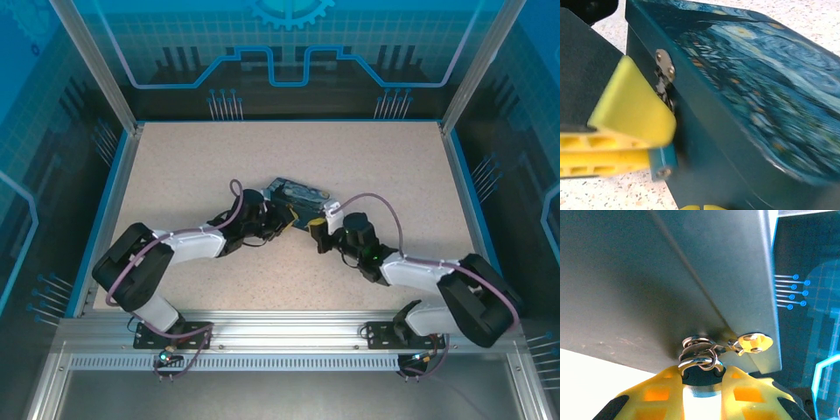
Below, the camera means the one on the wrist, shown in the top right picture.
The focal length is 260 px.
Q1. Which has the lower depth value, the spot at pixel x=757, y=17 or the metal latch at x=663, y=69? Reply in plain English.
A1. For the spot at pixel x=757, y=17 versus the metal latch at x=663, y=69, closer to the camera is the metal latch at x=663, y=69.

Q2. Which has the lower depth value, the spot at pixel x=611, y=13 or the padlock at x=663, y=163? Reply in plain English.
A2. For the spot at pixel x=611, y=13 versus the padlock at x=663, y=163, closer to the camera is the padlock at x=663, y=163.

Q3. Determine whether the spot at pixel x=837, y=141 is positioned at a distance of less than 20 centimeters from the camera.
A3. yes

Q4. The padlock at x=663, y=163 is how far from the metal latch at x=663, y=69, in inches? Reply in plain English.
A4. From the metal latch at x=663, y=69 to the padlock at x=663, y=163 it is 1.8 inches.

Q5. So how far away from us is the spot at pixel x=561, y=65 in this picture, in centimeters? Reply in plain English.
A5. The depth of the spot at pixel x=561, y=65 is 9.5 centimeters.

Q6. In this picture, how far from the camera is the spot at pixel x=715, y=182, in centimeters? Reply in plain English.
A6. From where the picture was taken, the spot at pixel x=715, y=182 is about 11.0 centimeters away.

